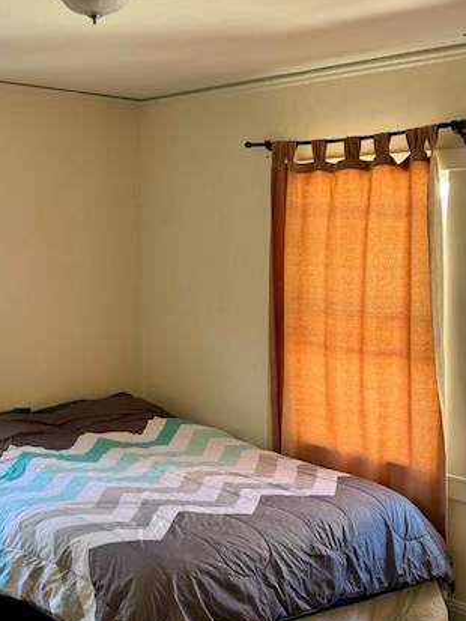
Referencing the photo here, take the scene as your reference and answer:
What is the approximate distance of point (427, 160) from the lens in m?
3.79

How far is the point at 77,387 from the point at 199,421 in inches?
29.4

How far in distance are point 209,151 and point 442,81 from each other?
1.45 meters

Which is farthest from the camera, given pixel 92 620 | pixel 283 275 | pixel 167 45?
pixel 283 275

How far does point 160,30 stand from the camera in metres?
3.39

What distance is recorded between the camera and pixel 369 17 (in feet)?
10.8

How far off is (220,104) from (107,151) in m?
0.77

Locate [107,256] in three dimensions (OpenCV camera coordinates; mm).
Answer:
(-751, -319, 5166)

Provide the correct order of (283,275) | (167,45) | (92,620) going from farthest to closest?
(283,275) > (167,45) > (92,620)

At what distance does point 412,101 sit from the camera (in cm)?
395

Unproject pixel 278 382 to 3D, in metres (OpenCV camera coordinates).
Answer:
(0.23, 0.37, 4.48)

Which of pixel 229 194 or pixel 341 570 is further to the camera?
pixel 229 194

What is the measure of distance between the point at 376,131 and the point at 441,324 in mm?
952

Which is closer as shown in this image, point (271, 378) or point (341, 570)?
point (341, 570)

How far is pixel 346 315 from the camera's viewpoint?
13.5ft

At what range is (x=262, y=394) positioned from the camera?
466cm

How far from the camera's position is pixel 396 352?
12.9 feet

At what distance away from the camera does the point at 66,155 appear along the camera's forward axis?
492 centimetres

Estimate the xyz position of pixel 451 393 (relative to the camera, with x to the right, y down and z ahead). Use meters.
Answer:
(0.94, 0.36, 3.82)

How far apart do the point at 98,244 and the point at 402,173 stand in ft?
6.46

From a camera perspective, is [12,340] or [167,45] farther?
[12,340]

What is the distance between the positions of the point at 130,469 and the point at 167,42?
1866 mm

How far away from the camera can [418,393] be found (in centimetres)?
383
